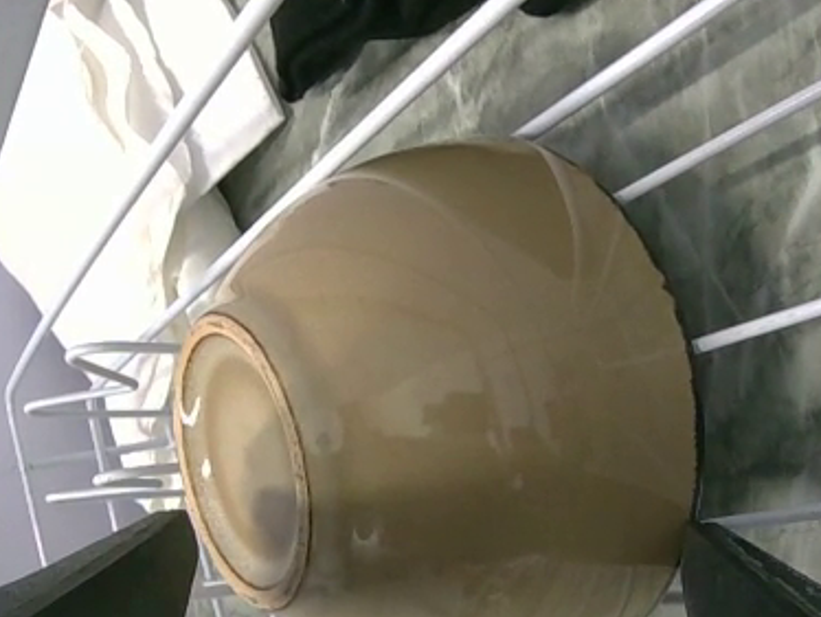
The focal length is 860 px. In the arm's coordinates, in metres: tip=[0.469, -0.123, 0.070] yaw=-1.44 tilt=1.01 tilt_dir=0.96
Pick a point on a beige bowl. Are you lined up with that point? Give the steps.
Beige bowl: pixel (433, 400)
Going straight down, the gripper lands at: (443, 513)
Offset right in the picture ≈ 0.010 m
Offset up in the picture ≈ 0.024 m
Picture right, in the arm's axes = (cos(yaw), sin(yaw)) = (cos(-1.44), sin(-1.44)) = (0.130, -0.991)
Picture up, in the arm's axes = (-sin(yaw), cos(yaw)) = (0.991, 0.130)
Move = offset right × picture right + offset up × picture up = 0.010 × (0.130, -0.991) + 0.024 × (0.991, 0.130) = (0.025, -0.007) m
New position = tip + move = (0.469, -0.123) + (0.025, -0.007) = (0.494, -0.130) m
Length of the move = √(0.025² + (-0.007)²) = 0.026 m
Lined up (within 0.02 m)? 0.026 ≥ 0.02, so no
